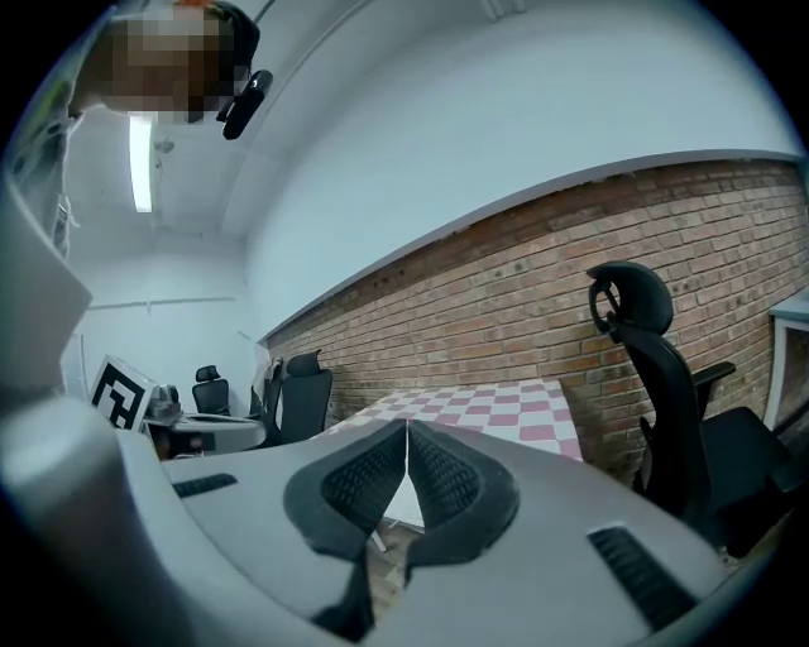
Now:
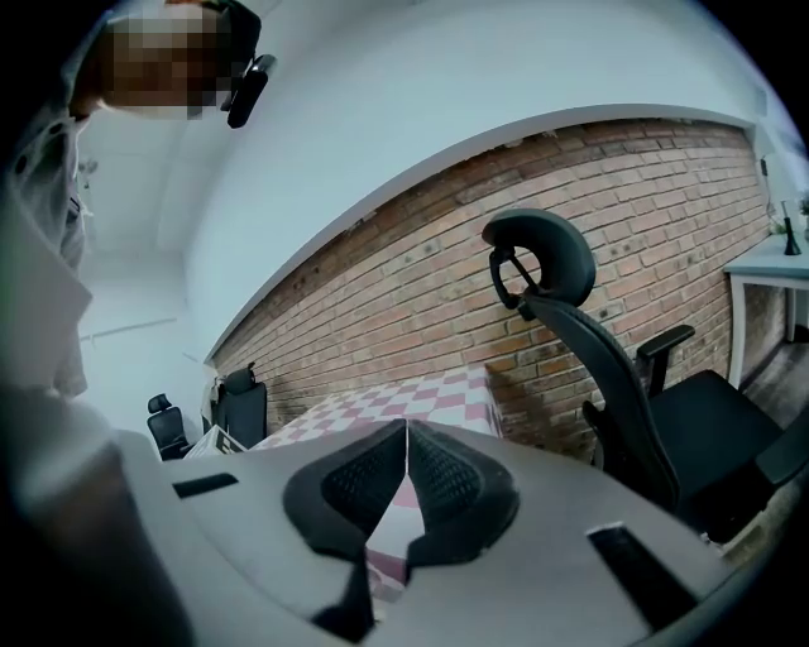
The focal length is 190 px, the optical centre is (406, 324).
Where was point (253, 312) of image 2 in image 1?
[323, 303]
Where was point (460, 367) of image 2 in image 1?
[534, 378]
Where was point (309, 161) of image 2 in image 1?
[405, 169]
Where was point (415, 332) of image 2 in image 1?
[495, 342]
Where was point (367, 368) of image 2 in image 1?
[440, 369]
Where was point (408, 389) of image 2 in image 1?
[485, 394]
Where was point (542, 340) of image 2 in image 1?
[610, 362]
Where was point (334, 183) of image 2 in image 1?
[435, 195]
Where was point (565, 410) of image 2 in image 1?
[618, 429]
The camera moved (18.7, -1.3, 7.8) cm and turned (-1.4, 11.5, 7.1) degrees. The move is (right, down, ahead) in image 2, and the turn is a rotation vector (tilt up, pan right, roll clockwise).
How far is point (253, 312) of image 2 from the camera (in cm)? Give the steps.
Match in image 1: (323, 303)
Lens distortion: too large to triangulate
Depth by eye ≈ 119.1 cm
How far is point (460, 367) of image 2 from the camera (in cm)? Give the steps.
Match in image 1: (534, 378)
Lens distortion: too large to triangulate
Depth by eye ≈ 68.2 cm
